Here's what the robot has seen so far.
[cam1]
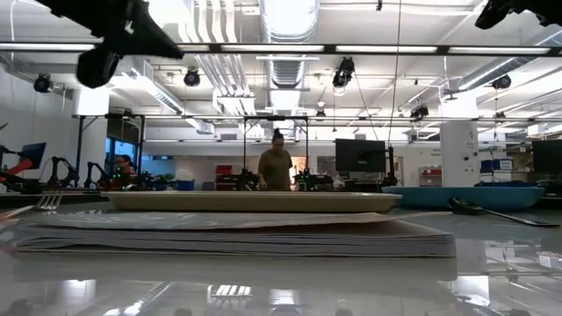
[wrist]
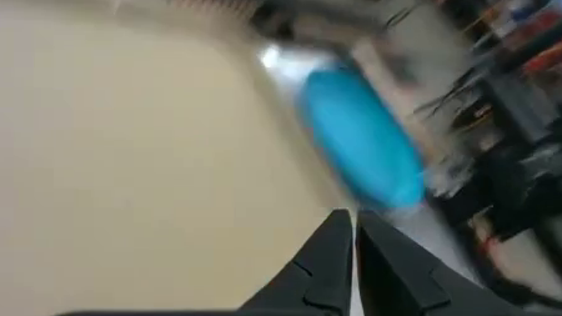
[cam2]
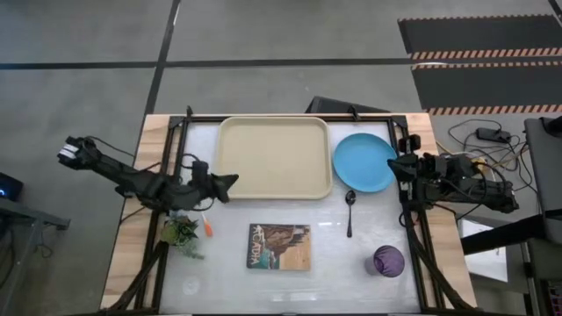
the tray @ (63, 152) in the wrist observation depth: 31.7 centimetres
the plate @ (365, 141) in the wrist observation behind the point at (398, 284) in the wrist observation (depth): 54.0 centimetres
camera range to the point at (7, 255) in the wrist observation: 26.2 centimetres
